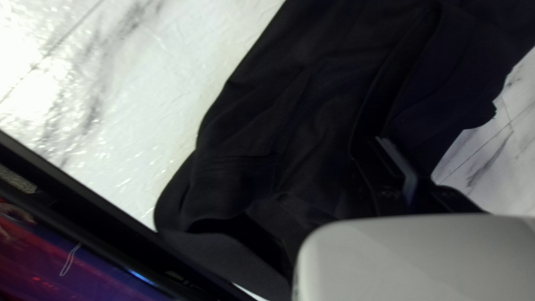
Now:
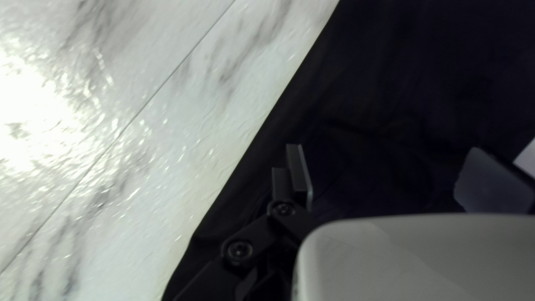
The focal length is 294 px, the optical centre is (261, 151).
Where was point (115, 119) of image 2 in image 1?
out of view
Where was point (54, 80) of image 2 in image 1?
out of view
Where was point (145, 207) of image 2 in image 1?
[184, 38]
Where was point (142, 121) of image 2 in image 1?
out of view
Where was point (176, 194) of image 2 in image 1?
[218, 30]
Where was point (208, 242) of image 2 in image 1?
[244, 88]
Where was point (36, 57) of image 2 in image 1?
out of view
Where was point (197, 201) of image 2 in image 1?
[237, 43]
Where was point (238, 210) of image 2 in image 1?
[279, 58]
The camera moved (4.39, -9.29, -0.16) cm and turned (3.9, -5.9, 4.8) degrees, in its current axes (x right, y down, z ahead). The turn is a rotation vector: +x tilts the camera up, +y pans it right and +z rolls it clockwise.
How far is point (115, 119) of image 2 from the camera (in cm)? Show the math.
Same point in image 1: out of view, so can't triangulate
Estimated depth ≈ 17.9 cm
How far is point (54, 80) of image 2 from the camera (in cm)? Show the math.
Same point in image 1: out of view, so can't triangulate
Estimated depth ≈ 16.7 cm
